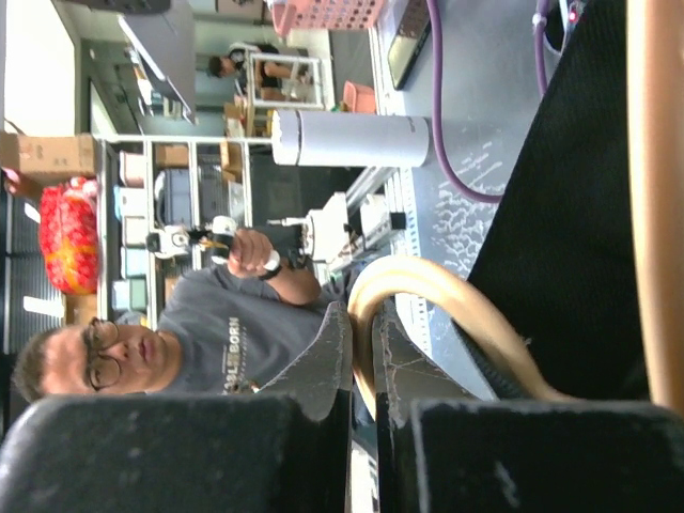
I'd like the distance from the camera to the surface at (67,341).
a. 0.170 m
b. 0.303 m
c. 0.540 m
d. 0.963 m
d
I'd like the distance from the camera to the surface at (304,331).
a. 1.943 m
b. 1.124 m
b
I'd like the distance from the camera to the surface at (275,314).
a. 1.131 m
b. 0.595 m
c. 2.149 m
a
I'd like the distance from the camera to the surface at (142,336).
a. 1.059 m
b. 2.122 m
a
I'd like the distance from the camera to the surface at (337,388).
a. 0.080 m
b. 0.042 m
a
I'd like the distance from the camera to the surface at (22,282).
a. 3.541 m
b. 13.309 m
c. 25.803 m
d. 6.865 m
a
